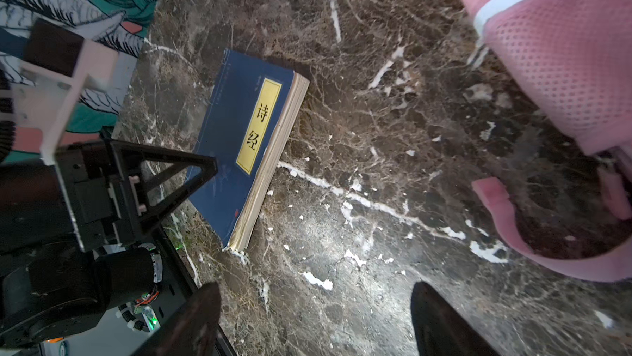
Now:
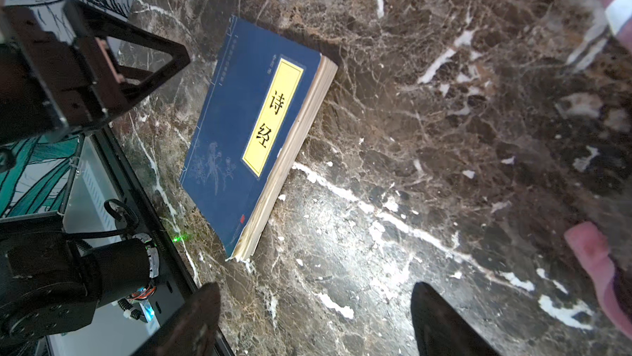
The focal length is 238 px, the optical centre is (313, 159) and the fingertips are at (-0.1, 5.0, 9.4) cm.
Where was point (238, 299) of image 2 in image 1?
[234, 291]
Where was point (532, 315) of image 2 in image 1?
[466, 259]
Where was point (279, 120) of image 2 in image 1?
[264, 126]
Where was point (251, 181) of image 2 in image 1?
[243, 180]
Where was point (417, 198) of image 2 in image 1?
[375, 177]
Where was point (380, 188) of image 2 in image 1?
[347, 174]
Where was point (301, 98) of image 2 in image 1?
[281, 106]
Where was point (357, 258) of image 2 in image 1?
[333, 235]
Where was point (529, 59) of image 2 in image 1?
[442, 63]
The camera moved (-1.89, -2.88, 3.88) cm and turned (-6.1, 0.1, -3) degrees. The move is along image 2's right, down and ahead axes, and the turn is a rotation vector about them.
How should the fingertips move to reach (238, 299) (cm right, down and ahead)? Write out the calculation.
Same point in image 1: (234, 291)
Lens distortion: small
Without the rotation = (234, 291) rotated by (6.1, -0.1, 3) degrees = (232, 256)
Disparity in y = 256 − 299 = -43 px
Pixels from centre = 256 − 159 = 97 px
Depth = (focal length × move down − pixels from centre × move ahead) ÷ disparity = (238 × (-2.88) − 97 × 3.88) ÷ (-43) = (-685.44 − 376.36) ÷ (-43) = -1061.8 ÷ (-43) = 24.7 cm
Right of the camera ≈ -7.8 cm
Down from the camera ≈ 13.5 cm
From the fingertips = (right, down, depth) − fingertips = (-7.8, 13.5, 24.7) − (-0.1, 5.0, 9.4) = (-7.7, 8.5, 15.3) cm
Is that point where the fingertips would close? no
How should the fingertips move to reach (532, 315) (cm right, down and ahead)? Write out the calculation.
Same point in image 1: (466, 259)
Lens distortion: small
Without the rotation = (466, 259) rotated by (6.1, -0.1, 3) degrees = (455, 238)
Disparity in x = 455 − 532 = -77 px
Pixels from centre = 455 − 313 = 142 px
Depth = (focal length × move right − pixels from centre × move ahead) ÷ disparity = (238 × (-1.89) − 142 × 3.88) ÷ (-77) = (-449.82 − 550.96) ÷ (-77) = -1000.78 ÷ (-77) = 13.0 cm
Right of the camera ≈ 12.1 cm
Down from the camera ≈ 8.0 cm
From the fingertips = (right, down, depth) − fingertips = (12.1, 8.0, 13.0) − (-0.1, 5.0, 9.4) = (12.2, 3.0, 3.6) cm
Is that point where the fingertips would close? no
